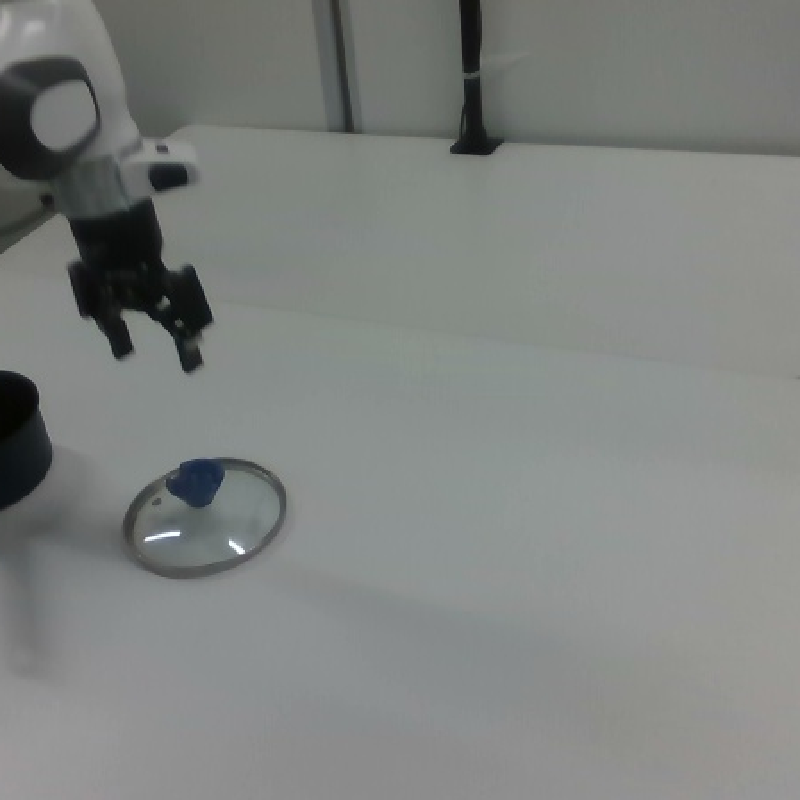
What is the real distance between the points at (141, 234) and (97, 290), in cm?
11.9
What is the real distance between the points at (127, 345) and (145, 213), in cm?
16.4
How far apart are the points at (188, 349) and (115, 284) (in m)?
0.088
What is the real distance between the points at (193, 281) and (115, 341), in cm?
13.3
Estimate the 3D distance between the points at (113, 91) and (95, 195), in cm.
8.5
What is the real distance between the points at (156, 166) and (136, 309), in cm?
14.3
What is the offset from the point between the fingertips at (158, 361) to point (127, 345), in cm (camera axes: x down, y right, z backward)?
-1.6, -3.3, -2.4
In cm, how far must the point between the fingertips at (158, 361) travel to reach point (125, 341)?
4.5
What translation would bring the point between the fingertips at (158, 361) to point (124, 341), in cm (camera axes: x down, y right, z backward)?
-1.9, -3.6, -2.0
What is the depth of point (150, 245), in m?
0.946
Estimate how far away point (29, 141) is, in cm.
79.1
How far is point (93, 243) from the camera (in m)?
0.929
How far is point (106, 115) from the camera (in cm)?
88.0
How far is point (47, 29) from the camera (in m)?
0.825
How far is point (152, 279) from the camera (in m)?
0.951
